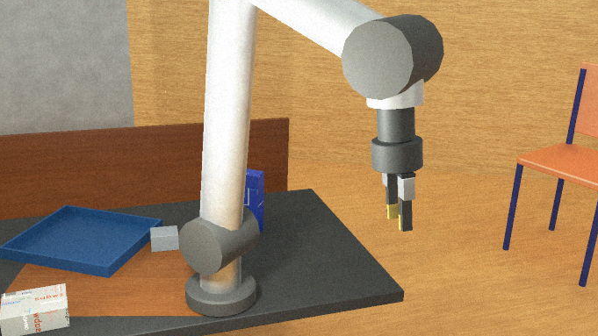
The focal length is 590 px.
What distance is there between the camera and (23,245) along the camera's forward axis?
1.382 m

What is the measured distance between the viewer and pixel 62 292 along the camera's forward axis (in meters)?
1.132

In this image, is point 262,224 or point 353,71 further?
point 262,224

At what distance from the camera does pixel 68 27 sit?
8.046 ft

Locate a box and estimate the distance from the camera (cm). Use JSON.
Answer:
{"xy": [33, 310], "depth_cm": 107.3}

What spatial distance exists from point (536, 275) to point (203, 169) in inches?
78.48

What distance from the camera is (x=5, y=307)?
1.080 metres

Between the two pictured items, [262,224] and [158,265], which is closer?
[158,265]

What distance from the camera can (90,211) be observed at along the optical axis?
152.2 cm

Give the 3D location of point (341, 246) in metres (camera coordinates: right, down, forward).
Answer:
(0.102, 0.189, 1.436)

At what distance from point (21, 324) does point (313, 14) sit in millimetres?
752

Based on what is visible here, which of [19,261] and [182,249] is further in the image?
[19,261]

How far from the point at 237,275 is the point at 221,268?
0.175 ft

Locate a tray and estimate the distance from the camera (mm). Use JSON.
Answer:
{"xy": [82, 240], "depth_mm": 1411}

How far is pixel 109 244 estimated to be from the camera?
1399mm

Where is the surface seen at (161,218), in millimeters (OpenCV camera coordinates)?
(-360, 131, 1549)

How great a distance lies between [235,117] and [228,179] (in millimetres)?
118

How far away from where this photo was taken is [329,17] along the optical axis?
0.853 metres

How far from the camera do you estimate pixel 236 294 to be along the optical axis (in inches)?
45.66
